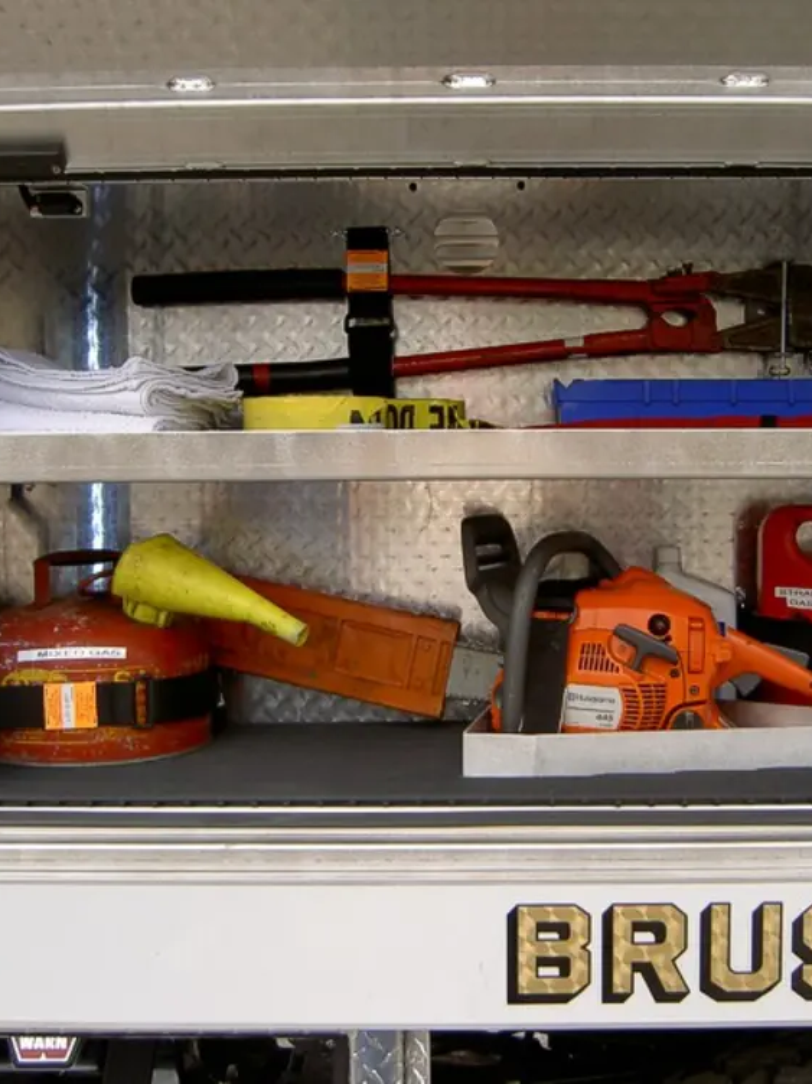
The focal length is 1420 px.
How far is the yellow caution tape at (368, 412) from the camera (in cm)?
158.1
